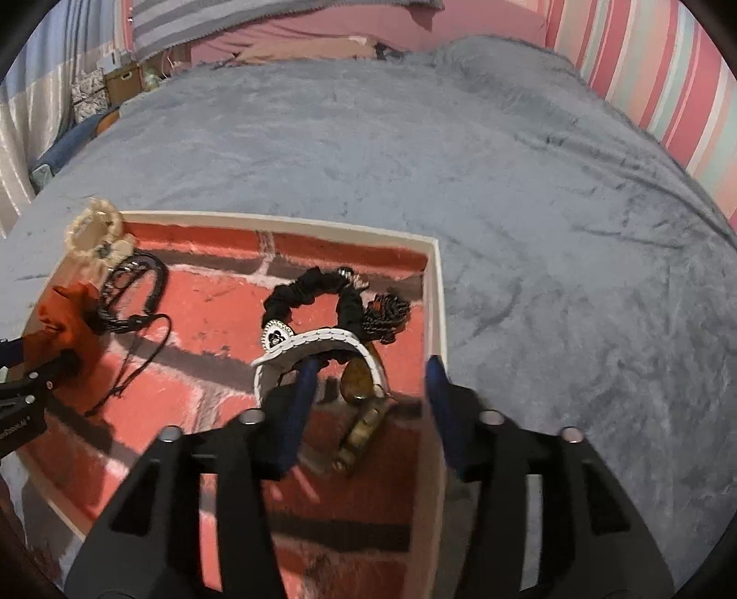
What distance separates the spot at (200, 78) from the camera, in millimeters? Roughly is fine. Answer in JSON.
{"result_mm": 699}

What distance separates the spot at (492, 391) from the camera, in millimeters? Roughly is fine. Answer in JSON.
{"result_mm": 156}

What distance separates the spot at (407, 486) from the camera, in millimeters? Roughly is fine. Answer in JSON.
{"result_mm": 120}

What distance separates the spot at (279, 393) from the camera, in millimeters? Roughly is fine. Answer in JSON.
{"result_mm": 93}

What distance separates the spot at (542, 279) from the camera, in millimeters? Roughly is fine. Answer in JSON.
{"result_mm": 212}

